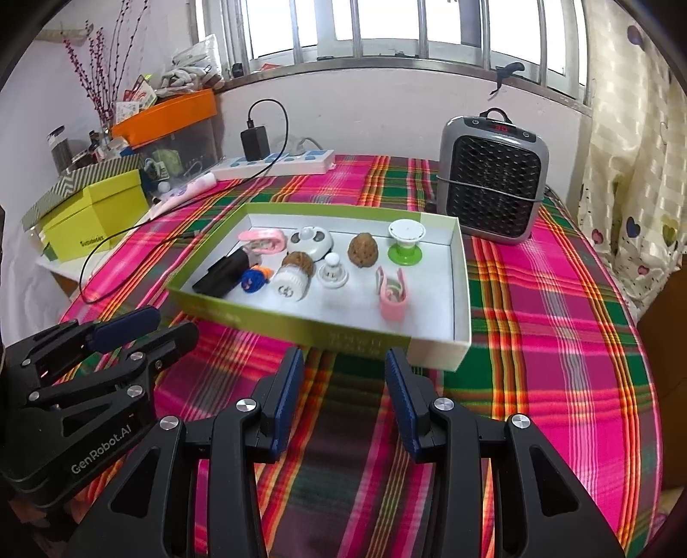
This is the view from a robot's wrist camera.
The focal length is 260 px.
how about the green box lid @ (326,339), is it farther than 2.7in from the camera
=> Yep
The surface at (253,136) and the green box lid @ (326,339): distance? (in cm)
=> ~42.9cm
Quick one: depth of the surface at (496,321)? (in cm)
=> ~18.6cm
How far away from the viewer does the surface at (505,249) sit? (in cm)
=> ~24.8cm
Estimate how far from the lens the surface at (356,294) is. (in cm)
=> ~21.9cm
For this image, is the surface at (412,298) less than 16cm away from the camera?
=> Nope
